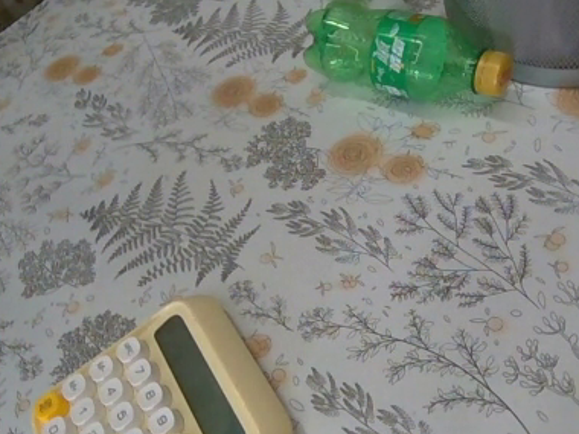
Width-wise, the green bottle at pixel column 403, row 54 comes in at 5.7 cm.
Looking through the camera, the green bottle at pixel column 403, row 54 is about 41.9 cm away.
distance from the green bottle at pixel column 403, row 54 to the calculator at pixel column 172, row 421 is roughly 28.3 cm
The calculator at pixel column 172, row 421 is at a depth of 32.2 cm.
